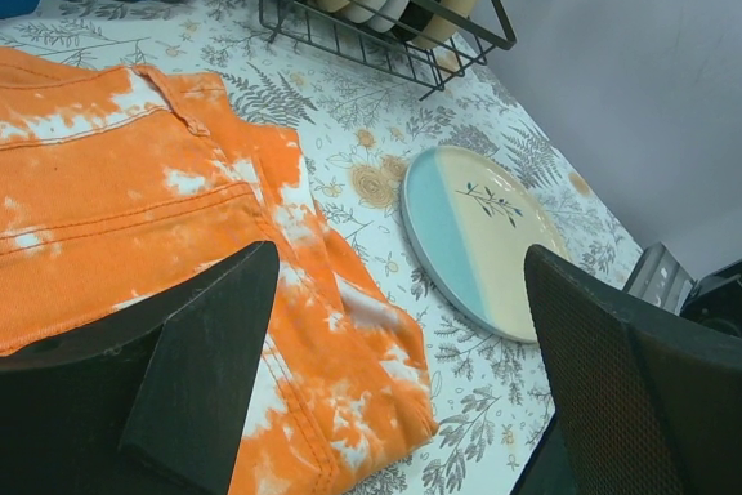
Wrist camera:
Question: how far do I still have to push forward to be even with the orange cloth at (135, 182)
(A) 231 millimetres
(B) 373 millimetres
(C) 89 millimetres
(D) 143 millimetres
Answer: C

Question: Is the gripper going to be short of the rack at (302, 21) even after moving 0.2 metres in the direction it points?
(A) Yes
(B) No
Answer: A

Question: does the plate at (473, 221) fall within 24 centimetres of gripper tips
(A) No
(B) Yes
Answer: A

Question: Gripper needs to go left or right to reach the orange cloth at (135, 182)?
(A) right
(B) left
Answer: B

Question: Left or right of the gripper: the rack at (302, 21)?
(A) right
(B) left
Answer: B

